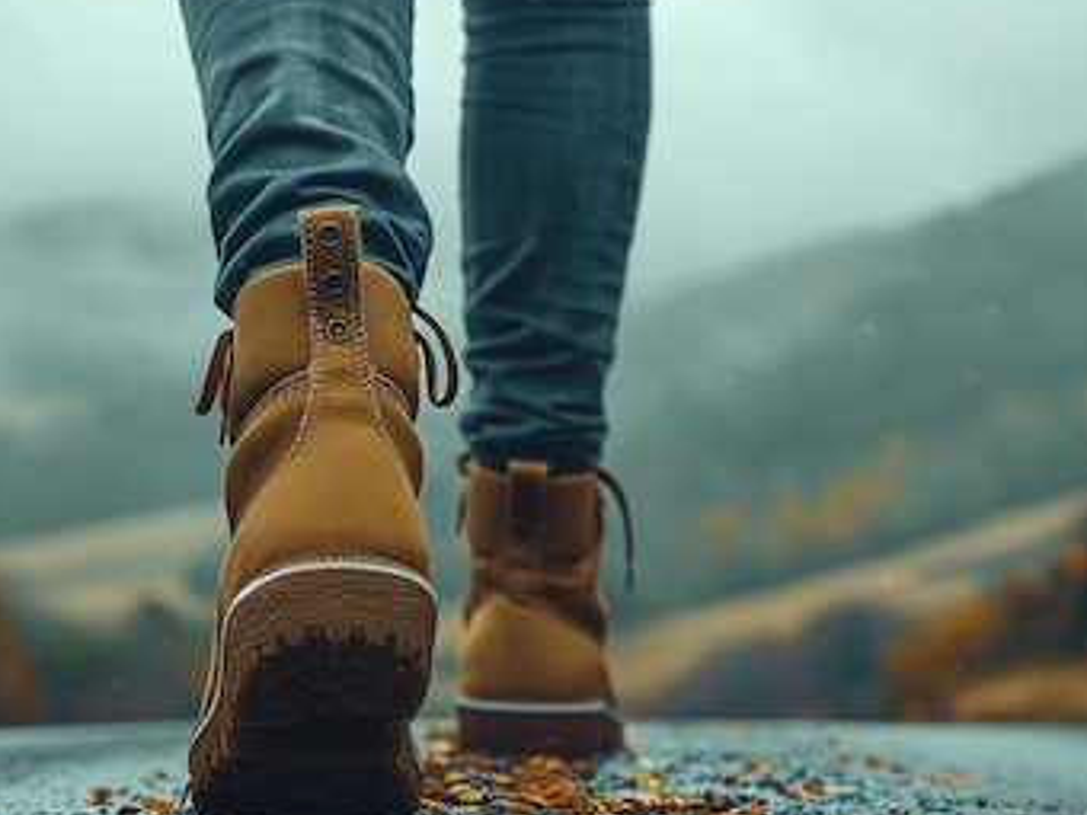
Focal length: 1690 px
With the gripper opened to 200 mm, will the boot sole at (318, 695) fit between the fingers? True or false?
true
